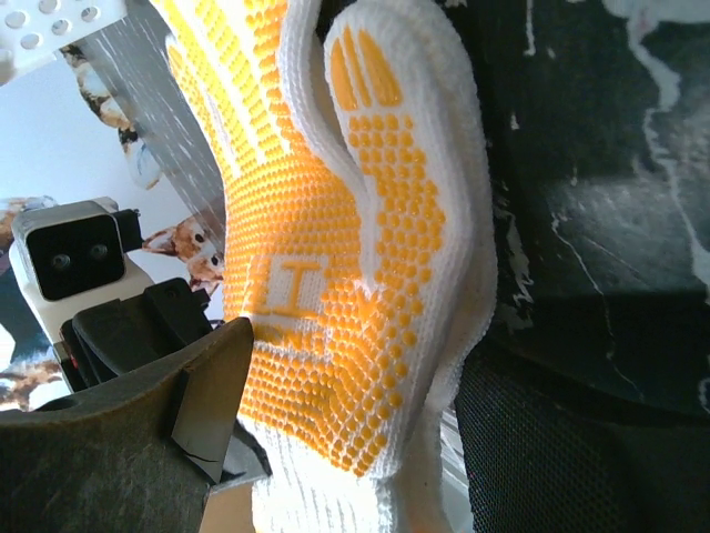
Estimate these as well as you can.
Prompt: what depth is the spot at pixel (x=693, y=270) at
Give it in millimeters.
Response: 67 mm.

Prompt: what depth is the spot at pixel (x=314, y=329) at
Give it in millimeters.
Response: 122 mm.

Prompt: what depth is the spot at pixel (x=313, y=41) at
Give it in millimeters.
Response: 93 mm.

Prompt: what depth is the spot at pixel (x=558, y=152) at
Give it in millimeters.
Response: 75 mm.

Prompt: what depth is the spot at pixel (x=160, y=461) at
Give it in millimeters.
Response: 79 mm.

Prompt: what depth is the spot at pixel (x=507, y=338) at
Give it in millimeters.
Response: 126 mm.

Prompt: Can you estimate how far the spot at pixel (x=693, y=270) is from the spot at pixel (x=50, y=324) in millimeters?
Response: 251 mm.

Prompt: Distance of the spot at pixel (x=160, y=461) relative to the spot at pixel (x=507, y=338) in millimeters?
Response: 94 mm.

